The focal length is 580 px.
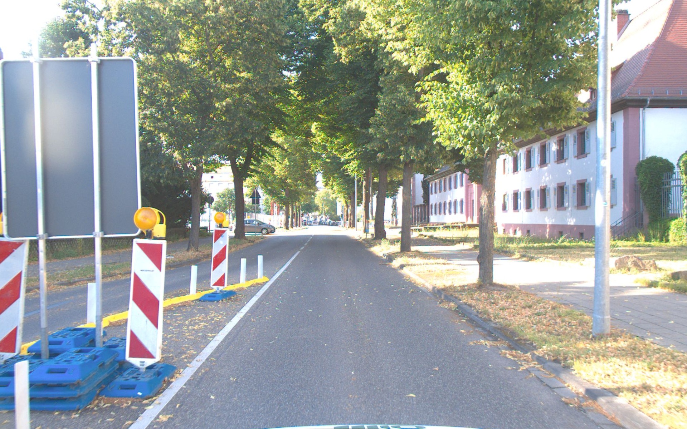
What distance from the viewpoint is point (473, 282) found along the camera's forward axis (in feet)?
41.0

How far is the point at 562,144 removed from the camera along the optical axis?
38.4 metres

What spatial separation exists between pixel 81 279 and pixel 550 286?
416 inches

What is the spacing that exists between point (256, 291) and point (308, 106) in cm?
2362

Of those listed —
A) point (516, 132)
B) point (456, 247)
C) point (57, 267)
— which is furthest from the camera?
point (456, 247)

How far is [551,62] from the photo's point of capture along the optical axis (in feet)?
32.3

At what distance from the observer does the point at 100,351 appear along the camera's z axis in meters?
5.26

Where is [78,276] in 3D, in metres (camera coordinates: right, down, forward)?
(-6.73, 1.55, 14.40)

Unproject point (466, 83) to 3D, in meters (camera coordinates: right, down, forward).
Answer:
(2.34, -2.43, 11.58)

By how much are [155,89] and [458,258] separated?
11.6 metres

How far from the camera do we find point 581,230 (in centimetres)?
3531

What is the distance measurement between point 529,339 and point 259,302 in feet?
16.8

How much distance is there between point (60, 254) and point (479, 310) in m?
15.8

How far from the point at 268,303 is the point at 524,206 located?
38.2 m

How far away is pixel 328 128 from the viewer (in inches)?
1543

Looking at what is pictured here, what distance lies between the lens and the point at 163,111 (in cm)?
2126

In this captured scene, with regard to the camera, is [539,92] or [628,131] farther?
[628,131]

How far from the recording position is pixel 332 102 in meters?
33.0

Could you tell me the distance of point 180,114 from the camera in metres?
21.8

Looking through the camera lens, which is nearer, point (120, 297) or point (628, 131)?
point (120, 297)

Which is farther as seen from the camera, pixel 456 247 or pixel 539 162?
pixel 539 162

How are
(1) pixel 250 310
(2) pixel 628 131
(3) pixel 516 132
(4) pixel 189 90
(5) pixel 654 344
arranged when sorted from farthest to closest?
(2) pixel 628 131, (4) pixel 189 90, (3) pixel 516 132, (1) pixel 250 310, (5) pixel 654 344

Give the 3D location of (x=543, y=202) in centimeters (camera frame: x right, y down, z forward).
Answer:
(1407, -58, 4190)
